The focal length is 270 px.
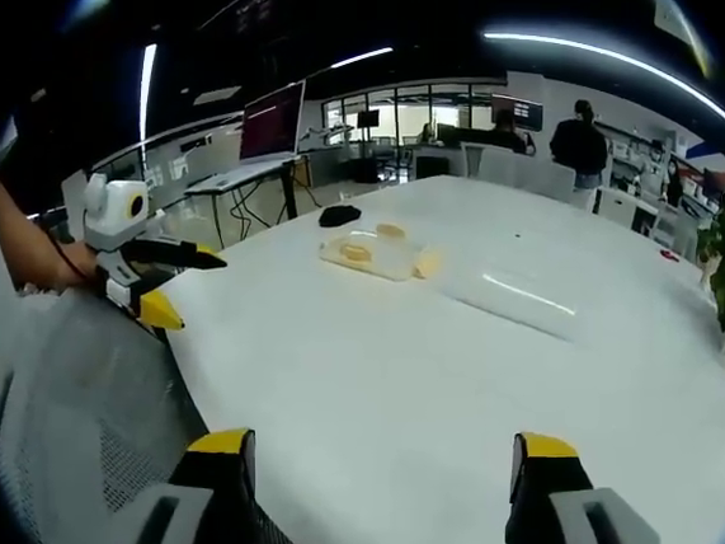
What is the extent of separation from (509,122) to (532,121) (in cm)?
42.1

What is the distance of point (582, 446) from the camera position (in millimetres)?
126

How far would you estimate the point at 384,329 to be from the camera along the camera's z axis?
11.13 inches

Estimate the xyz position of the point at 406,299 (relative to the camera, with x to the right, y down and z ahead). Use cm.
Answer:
(5.5, 3.4, 32.8)

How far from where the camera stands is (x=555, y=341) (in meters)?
0.23

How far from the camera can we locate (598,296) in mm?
292

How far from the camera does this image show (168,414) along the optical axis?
19.3 centimetres

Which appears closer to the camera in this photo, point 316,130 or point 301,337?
point 301,337

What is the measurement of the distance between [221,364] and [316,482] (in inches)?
6.75

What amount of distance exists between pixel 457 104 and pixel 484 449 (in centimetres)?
493.2

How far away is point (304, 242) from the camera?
523 mm

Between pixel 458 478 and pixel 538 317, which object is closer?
pixel 458 478

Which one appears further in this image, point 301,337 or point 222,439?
point 301,337

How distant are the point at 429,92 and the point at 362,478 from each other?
5227 millimetres

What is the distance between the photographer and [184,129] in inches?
148.53

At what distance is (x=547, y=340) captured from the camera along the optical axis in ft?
0.78

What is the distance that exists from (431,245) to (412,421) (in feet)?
1.08

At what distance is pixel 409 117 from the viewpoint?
4316 millimetres

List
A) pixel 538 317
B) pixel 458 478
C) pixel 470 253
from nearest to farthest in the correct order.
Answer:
pixel 458 478 → pixel 538 317 → pixel 470 253

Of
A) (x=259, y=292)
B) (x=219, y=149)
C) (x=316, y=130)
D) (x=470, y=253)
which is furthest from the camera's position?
(x=316, y=130)

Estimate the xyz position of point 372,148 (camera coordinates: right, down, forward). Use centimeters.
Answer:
(15.4, -225.5, 449.0)

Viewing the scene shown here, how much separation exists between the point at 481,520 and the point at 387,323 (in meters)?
0.22

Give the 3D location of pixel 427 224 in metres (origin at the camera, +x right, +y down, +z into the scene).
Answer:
(0.136, -0.103, 0.554)
